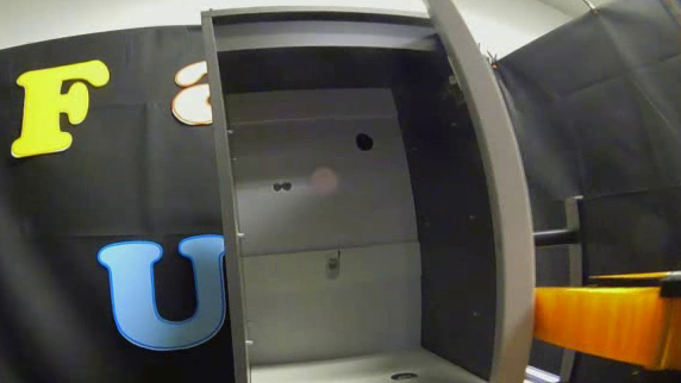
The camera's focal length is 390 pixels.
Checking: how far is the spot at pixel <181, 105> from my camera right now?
922 mm

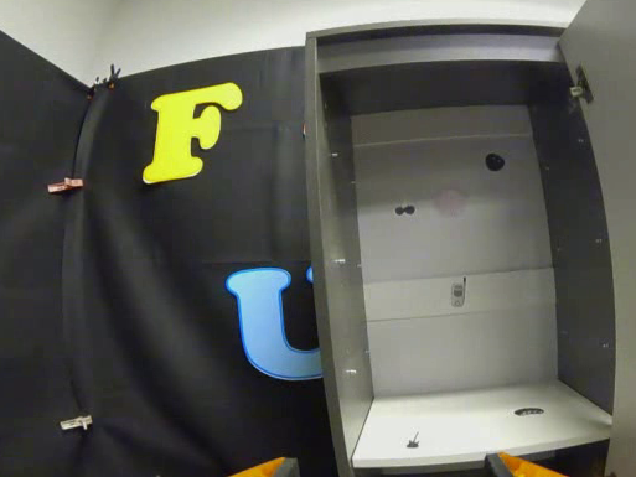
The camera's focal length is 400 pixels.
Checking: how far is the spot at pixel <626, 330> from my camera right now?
334 mm

